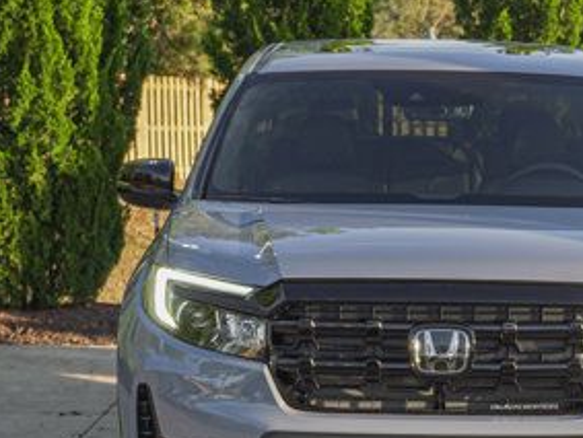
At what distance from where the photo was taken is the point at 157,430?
6126 millimetres

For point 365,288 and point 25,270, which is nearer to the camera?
point 365,288

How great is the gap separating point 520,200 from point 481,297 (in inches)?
47.2

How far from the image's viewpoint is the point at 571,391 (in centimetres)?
594

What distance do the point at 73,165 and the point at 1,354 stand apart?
2.82m

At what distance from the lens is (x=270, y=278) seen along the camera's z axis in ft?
19.9

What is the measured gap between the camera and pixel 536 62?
8067 millimetres

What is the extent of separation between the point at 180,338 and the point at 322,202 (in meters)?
1.09

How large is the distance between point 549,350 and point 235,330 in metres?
0.99

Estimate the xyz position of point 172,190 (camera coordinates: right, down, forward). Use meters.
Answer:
(-0.48, -0.12, 7.89)

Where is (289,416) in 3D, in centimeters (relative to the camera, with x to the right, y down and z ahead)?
(-1, 60, 589)

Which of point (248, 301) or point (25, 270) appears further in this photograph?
point (25, 270)

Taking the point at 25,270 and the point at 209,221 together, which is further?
the point at 25,270

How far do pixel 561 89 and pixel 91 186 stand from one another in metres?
8.02

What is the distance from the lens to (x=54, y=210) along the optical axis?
49.9 feet

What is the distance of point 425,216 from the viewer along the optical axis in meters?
6.70

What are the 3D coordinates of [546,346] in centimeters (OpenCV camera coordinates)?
(80, 40, 596)

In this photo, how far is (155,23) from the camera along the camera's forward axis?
1377 inches

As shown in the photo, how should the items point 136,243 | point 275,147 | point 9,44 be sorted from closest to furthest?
point 275,147, point 9,44, point 136,243

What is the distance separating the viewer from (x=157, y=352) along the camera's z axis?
6.20 metres

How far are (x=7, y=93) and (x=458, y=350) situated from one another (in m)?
9.66

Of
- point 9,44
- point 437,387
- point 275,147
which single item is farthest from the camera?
point 9,44

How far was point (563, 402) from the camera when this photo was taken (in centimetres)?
593
